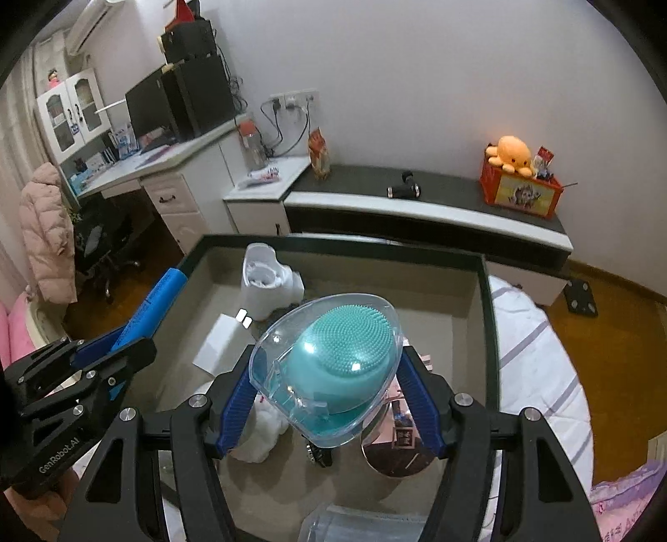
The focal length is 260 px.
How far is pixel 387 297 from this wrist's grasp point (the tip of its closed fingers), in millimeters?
122

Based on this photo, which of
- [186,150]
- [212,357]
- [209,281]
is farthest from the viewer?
[186,150]

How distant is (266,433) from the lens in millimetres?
147

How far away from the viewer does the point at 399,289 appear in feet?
0.75

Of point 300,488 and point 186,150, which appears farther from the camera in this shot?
point 186,150

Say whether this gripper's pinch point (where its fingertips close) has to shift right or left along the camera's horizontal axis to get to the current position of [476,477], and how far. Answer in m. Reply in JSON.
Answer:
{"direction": "right", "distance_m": 0.035}

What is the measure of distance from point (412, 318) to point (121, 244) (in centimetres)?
190.4

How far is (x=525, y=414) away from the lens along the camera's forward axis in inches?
2.33

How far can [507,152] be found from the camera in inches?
26.30

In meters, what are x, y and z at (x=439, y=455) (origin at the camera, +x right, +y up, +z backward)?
(0.034, -0.052, -0.060)

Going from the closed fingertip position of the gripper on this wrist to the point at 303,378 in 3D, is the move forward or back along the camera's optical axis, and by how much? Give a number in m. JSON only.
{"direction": "back", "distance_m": 0.036}

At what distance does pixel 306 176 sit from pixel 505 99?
38.05 inches

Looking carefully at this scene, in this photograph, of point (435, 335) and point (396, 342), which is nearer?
point (396, 342)

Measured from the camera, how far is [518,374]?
0.16 m

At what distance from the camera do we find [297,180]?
3.584ft

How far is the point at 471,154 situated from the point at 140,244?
243.4cm

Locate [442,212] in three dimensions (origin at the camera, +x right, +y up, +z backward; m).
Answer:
(0.402, 0.260, -0.819)

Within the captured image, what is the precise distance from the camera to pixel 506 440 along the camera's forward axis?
0.187ft

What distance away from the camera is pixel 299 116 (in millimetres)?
1001

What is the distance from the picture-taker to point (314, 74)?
82.7 cm

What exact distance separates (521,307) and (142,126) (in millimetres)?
1846

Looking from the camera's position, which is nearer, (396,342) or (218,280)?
(396,342)

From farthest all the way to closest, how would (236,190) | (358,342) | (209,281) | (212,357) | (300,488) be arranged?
1. (236,190)
2. (209,281)
3. (212,357)
4. (300,488)
5. (358,342)

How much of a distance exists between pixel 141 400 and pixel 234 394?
0.18 metres

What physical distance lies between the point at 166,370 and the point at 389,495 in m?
0.23

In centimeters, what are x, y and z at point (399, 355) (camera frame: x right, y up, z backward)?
(2.9, -2.8, -10.0)

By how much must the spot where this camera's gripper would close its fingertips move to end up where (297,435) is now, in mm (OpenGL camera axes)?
(-24, -74, -37)
